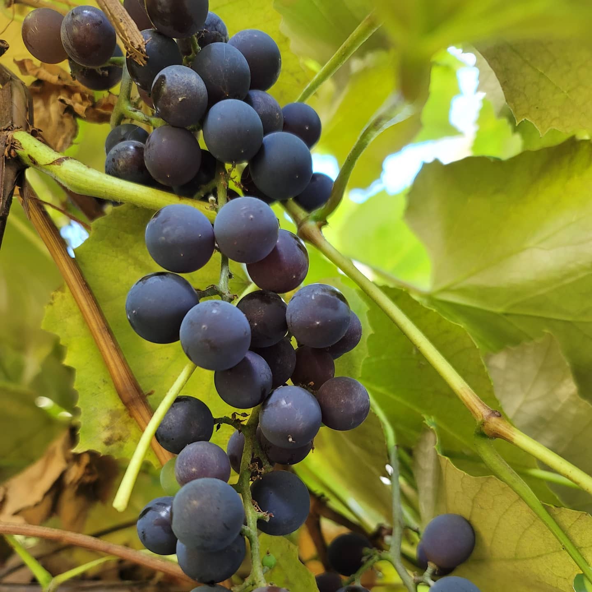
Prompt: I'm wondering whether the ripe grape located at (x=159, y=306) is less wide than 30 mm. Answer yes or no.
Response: yes

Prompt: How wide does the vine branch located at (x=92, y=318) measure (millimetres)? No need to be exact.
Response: 5 mm

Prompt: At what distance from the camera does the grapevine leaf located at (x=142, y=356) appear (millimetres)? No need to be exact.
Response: 221 mm

